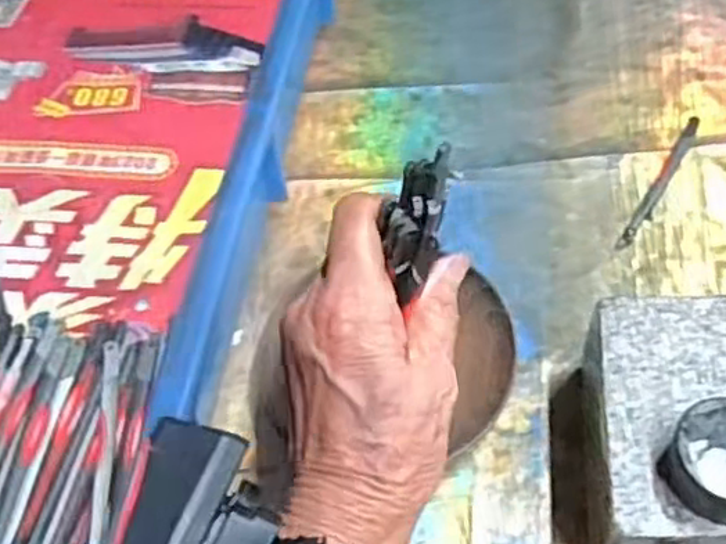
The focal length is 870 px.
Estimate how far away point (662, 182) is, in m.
0.462
